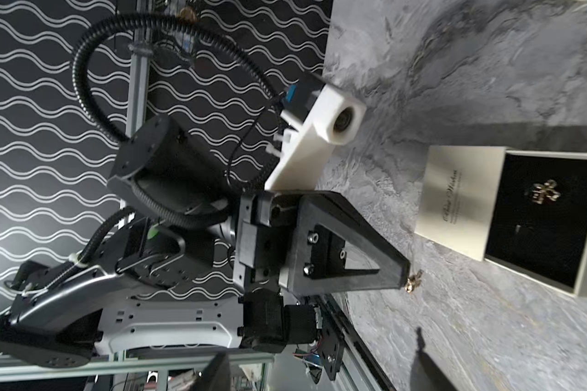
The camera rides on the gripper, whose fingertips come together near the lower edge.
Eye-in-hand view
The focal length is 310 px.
(1) The cream sleeve located at column 453, row 199, left of the hand or right of it?
A. right
B. left
Solution: A. right
(2) if the hand moves 10 cm straight ahead, does it still fall short of the cream sleeve located at column 453, row 199
A. Yes
B. No
Solution: A. Yes
